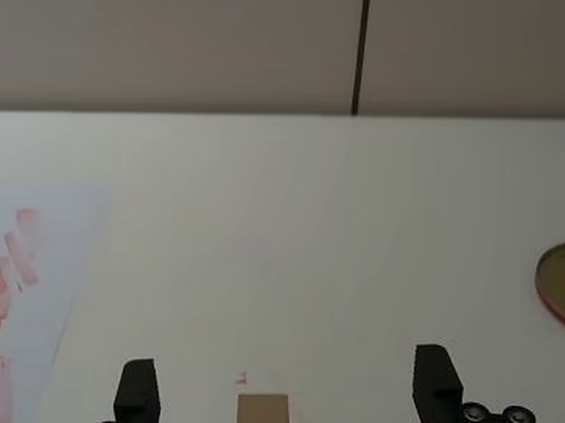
Query: Estimate depth: the spot at pixel (61, 94). Use mm.
Result: approx. 411 mm
Query: Estimate depth: the spot at pixel (511, 280). Use mm.
Result: approx. 297 mm
Query: Estimate depth: the spot at pixel (487, 2). Use mm.
Result: approx. 368 mm
Query: Estimate depth: the spot at pixel (304, 274). Use mm.
Result: approx. 295 mm
Query: Estimate depth: the spot at pixel (176, 234). Use mm.
Result: approx. 309 mm
Query: Estimate depth: the spot at pixel (22, 101). Use mm.
Result: approx. 414 mm
Query: How far does the camera sit from the spot at pixel (540, 234)? Use mm.
Result: approx. 319 mm
